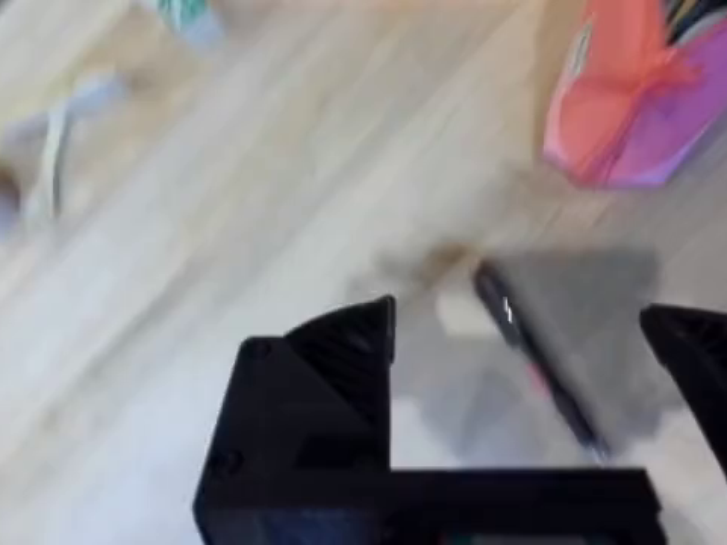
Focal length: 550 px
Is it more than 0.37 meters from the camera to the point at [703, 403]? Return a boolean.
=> False
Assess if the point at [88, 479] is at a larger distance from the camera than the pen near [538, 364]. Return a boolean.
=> True
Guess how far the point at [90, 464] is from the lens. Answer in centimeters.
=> Around 40.5 centimeters
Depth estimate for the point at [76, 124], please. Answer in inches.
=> Around 17.2 inches
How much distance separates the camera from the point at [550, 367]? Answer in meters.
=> Around 0.336 meters
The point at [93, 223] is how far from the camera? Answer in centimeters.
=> Around 42.5 centimeters
